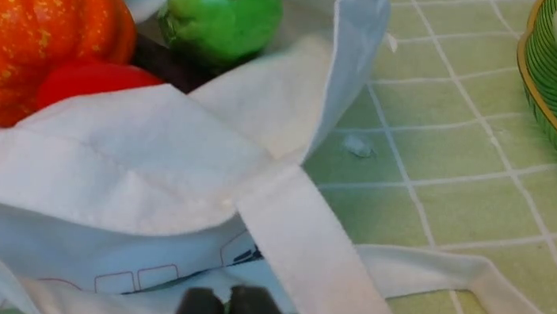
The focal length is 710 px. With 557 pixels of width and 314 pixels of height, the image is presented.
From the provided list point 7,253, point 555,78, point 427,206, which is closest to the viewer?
point 7,253

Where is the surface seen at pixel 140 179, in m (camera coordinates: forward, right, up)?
(0.242, -0.047, -0.008)

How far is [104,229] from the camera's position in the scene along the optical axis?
0.23 meters

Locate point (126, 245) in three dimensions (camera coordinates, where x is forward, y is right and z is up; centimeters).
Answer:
(24.8, -5.4, -3.1)

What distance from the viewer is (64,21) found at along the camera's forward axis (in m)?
0.28

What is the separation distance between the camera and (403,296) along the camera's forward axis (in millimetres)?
292

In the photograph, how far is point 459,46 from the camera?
0.43 meters

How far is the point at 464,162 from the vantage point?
35.3 cm

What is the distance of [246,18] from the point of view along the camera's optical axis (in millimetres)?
293

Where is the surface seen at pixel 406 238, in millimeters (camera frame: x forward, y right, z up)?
(316, 55, -35)

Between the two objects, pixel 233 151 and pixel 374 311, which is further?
pixel 233 151

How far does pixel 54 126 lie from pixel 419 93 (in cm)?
22.0

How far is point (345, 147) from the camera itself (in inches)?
14.10

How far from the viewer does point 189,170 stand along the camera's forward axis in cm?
25.3

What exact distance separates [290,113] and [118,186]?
0.253ft

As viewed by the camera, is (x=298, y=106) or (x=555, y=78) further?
(x=555, y=78)

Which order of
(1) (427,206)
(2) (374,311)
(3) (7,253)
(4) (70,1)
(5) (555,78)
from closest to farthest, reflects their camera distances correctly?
1. (2) (374,311)
2. (3) (7,253)
3. (4) (70,1)
4. (1) (427,206)
5. (5) (555,78)

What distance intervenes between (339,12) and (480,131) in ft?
0.51

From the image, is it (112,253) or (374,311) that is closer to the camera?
(374,311)

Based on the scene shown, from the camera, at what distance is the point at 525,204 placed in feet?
1.10

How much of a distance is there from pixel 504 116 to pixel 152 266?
0.687 feet

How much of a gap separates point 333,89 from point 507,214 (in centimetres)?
12.2

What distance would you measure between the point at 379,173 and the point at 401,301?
75mm
